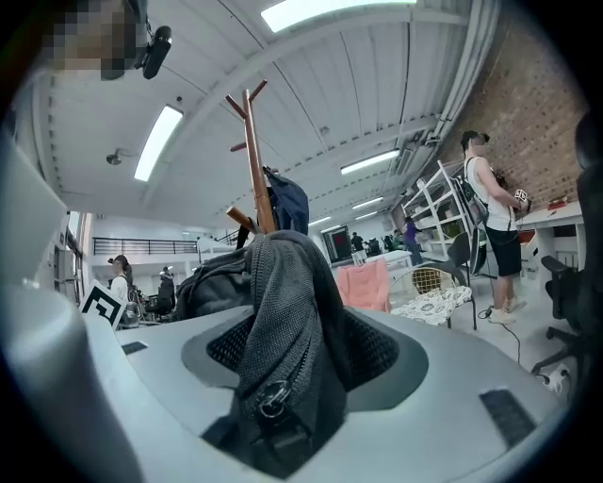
The surface at 388,174 is at a depth of 3.41 meters.
The surface at 169,235 lies at roughly 3.58 meters from the camera.
Seen from the camera, the surface at 426,191 lies at a depth of 2.48 meters.
The camera sees the surface at 363,178 at a depth of 3.66 meters.
The surface at 283,142 lies at roughly 1.98 meters from the camera.
The surface at 426,191 lies at a distance from the surface at 169,235 of about 7.17 meters.
